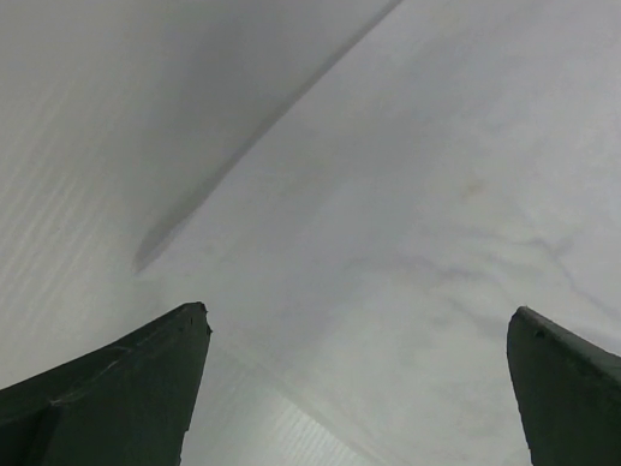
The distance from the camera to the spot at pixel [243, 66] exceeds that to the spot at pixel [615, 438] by 5.3 inches.
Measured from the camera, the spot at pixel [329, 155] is 8.9 inches away.
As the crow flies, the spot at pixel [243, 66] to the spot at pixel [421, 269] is 4.7 inches.
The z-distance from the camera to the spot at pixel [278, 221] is 8.9 inches.
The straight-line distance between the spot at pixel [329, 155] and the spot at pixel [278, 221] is 1.4 inches.
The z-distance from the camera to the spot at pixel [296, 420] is 9.6 inches.
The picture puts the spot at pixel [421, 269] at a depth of 9.5 inches.
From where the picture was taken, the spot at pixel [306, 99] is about 8.7 inches away.
